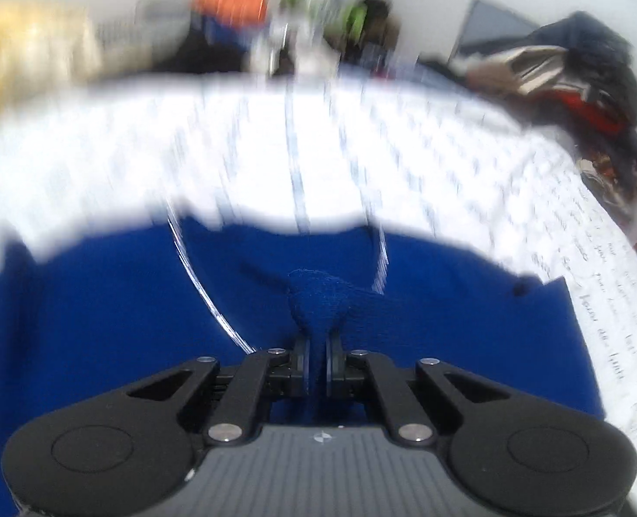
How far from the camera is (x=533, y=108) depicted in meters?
1.124

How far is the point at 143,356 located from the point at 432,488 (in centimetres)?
17.8

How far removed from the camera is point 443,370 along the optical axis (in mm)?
86

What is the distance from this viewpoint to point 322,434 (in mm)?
59

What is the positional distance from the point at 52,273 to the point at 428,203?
1.171ft

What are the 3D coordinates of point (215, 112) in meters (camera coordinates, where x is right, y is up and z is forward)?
(-0.137, 0.193, 0.384)

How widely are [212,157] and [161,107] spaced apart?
158mm

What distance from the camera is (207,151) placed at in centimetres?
31.9

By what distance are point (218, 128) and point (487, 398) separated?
38.0 cm

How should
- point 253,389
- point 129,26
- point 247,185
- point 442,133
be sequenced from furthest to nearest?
point 129,26, point 442,133, point 247,185, point 253,389

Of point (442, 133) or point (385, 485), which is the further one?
point (442, 133)

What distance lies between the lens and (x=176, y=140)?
32.7cm

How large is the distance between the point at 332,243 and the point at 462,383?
7.47 inches

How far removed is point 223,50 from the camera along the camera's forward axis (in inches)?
20.08

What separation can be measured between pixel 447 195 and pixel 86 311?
0.364 m

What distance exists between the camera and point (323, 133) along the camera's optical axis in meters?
0.386

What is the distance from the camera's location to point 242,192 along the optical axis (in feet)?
0.935

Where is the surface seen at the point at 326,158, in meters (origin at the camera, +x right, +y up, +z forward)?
(0.008, 0.111, 0.349)

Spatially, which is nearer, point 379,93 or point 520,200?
point 520,200

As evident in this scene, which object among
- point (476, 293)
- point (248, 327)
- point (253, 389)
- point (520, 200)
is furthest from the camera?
point (520, 200)

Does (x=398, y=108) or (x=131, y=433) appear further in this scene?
(x=398, y=108)

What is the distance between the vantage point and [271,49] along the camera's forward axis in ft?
1.771

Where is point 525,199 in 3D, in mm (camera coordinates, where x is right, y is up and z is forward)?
(297, 85, 393)
